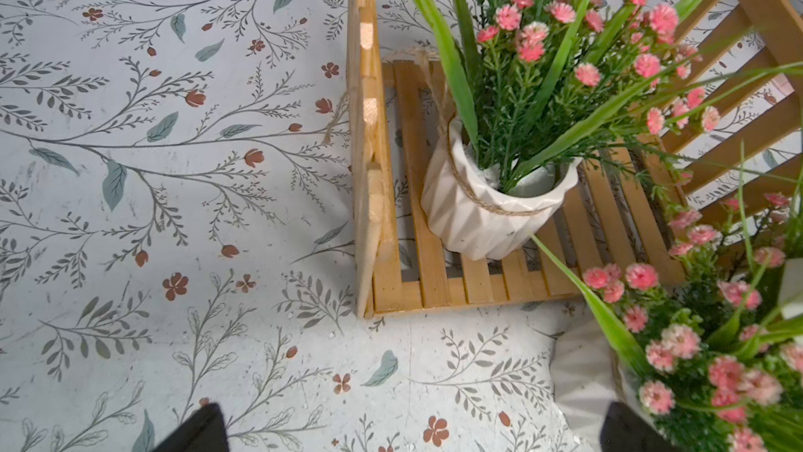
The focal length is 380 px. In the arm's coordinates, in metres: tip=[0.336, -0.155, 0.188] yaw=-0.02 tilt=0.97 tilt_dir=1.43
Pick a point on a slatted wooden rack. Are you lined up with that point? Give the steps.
Slatted wooden rack: pixel (398, 277)
Going straight down, the gripper lands at: (367, 421)
Offset right in the picture ≈ 0.016 m
Offset up in the picture ≈ 0.082 m
Picture right, in the arm's axes = (cos(yaw), sin(yaw)) = (cos(-0.02), sin(-0.02)) = (1.000, -0.020)
Picture up, in the arm's axes = (-sin(yaw), cos(yaw)) = (0.020, 1.000)
Move = offset right × picture right + offset up × picture up = 0.016 × (1.000, -0.020) + 0.082 × (0.020, 1.000) = (0.018, 0.082) m
Goal = tip + move = (0.336, -0.155) + (0.018, 0.082) = (0.354, -0.073) m
Distance to move = √(0.018² + 0.082²) = 0.084 m
Lined up (within 0.02 m)? 0.084 ≥ 0.02, so no
